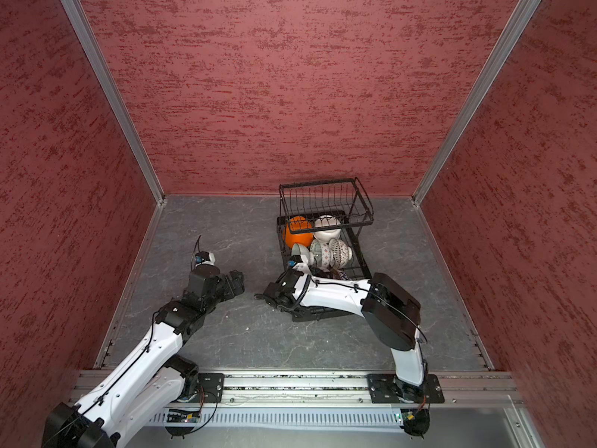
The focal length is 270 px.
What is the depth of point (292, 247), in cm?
99.3
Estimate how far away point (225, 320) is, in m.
0.877
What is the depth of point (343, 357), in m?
0.811
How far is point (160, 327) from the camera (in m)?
0.539
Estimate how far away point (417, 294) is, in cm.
95.2
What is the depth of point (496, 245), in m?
0.835
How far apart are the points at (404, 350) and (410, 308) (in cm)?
8.3
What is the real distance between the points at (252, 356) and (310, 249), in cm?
41.2
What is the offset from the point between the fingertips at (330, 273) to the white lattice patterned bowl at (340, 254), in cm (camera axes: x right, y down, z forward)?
4.7, -5.5, 6.5
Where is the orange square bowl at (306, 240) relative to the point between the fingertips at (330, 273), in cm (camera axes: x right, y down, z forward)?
-5.9, -9.6, 15.0
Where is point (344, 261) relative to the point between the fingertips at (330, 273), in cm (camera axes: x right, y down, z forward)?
6.4, -2.9, 7.1
